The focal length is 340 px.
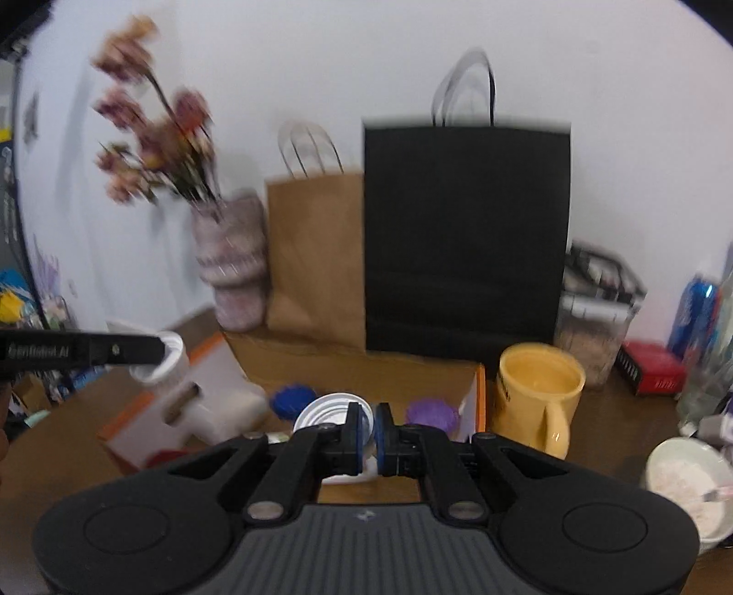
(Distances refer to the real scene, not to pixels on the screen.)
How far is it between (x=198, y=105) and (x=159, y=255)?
0.56m

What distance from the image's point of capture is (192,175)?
0.48 meters

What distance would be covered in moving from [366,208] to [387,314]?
145 mm

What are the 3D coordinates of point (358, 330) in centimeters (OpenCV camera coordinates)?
(-1.4, 0.0, 51.2)

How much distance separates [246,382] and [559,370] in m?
0.36

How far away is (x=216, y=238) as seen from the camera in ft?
1.69

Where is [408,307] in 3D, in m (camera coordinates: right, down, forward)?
(0.053, -0.029, 0.447)

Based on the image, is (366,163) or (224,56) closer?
(366,163)

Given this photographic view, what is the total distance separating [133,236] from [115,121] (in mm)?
471

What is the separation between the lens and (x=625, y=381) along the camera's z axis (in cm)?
39.5

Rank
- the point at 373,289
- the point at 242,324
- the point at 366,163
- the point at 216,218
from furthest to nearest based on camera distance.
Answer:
the point at 242,324
the point at 216,218
the point at 373,289
the point at 366,163

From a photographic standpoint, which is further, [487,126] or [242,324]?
[242,324]

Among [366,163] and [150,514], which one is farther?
[366,163]

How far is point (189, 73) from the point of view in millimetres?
506

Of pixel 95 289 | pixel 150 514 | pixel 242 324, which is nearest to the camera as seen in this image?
pixel 150 514

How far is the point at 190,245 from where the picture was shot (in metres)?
0.72

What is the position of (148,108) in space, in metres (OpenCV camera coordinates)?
(-0.550, -0.555, 0.583)

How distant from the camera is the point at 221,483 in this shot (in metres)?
0.06

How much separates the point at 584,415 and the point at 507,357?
141mm

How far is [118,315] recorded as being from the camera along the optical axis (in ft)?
3.37

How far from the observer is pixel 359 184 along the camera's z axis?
449mm

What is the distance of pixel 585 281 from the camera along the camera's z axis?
0.35 metres

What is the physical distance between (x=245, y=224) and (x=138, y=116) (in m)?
0.33
